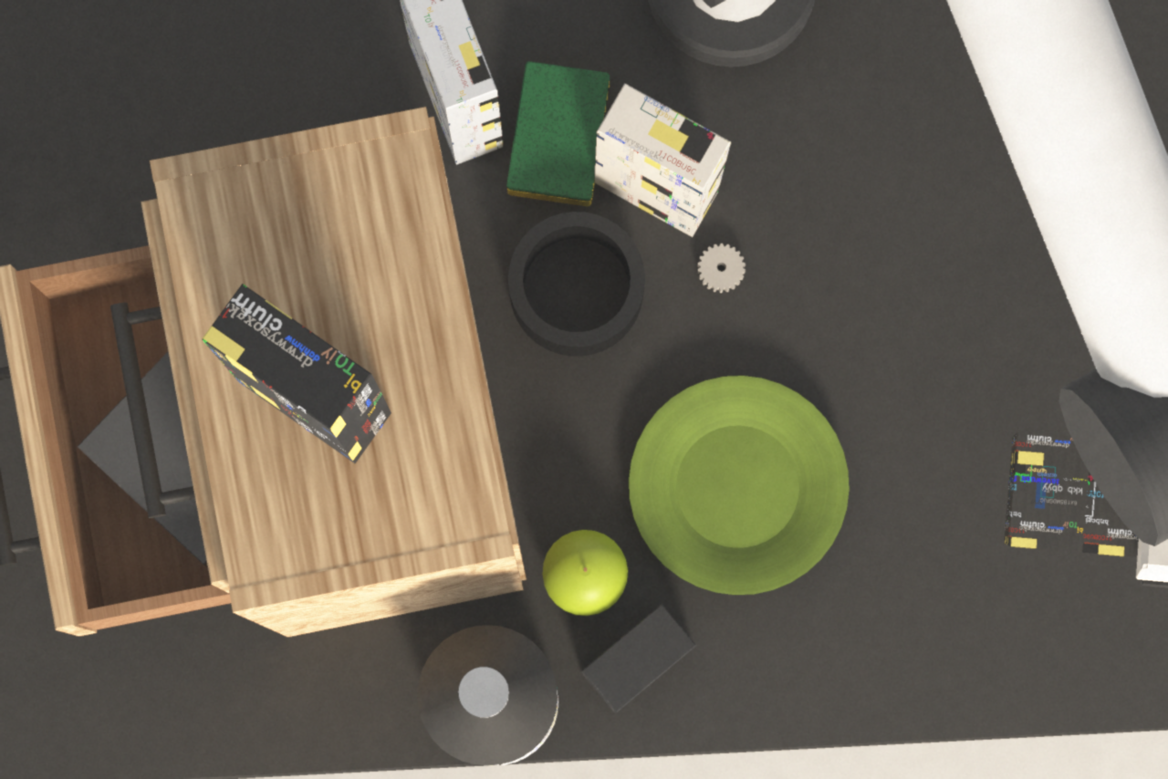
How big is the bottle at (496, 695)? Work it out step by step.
Real span ~ 8.7 cm
Edge pixels: (417, 695), (557, 695)
Apparent span = 557 - 417 = 140 px
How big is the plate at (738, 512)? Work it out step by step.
Real span ~ 15.6 cm
Edge pixels: (738, 376), (738, 594)
Apparent span = 594 - 376 = 218 px
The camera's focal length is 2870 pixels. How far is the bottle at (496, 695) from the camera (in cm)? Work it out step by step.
Depth = focal length * real span / apparent span = 2870 * 8.7 / 140 = 178.3 cm
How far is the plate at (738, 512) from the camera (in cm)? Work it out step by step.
Depth = focal length * real span / apparent span = 2870 * 15.6 / 218 = 205.4 cm
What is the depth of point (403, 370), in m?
1.725
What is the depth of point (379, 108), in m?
2.090
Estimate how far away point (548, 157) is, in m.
2.059
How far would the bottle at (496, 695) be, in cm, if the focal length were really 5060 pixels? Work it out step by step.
Depth = focal length * real span / apparent span = 5060 * 8.7 / 140 = 314.4 cm
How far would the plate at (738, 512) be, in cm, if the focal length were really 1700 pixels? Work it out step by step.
Depth = focal length * real span / apparent span = 1700 * 15.6 / 218 = 121.7 cm
